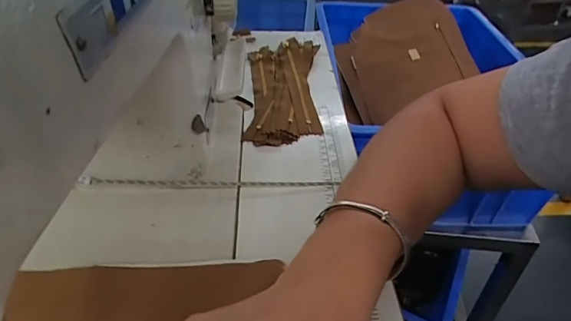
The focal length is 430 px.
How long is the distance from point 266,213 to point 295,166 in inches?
2.68

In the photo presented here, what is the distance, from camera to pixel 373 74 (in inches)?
28.58

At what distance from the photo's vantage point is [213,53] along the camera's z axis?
0.445 metres

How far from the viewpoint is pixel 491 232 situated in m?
0.689

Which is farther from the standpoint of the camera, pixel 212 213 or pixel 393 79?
pixel 393 79

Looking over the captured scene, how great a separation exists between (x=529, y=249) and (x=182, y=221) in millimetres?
583

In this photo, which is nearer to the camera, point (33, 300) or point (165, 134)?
point (33, 300)

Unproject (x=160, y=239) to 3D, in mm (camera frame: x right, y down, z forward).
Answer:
(-96, 60, 324)

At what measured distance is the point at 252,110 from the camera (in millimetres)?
467

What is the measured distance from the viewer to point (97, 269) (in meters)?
0.294

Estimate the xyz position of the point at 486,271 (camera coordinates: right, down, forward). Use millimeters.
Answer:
(366, 202, 777)

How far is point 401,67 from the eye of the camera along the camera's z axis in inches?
29.44

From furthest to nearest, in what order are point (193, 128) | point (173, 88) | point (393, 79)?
point (393, 79) > point (193, 128) > point (173, 88)

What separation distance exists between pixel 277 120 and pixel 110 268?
8.39 inches

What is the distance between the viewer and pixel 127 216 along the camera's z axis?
340 mm

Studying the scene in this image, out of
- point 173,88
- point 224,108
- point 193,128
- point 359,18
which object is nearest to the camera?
point 173,88

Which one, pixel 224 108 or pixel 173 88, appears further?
pixel 224 108

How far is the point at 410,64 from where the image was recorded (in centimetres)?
75.0

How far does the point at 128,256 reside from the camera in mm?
309

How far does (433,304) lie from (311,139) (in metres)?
0.478

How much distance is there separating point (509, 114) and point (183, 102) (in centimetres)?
23.5

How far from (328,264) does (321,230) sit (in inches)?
1.45

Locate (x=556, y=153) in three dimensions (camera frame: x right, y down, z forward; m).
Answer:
(0.172, -0.004, 0.270)
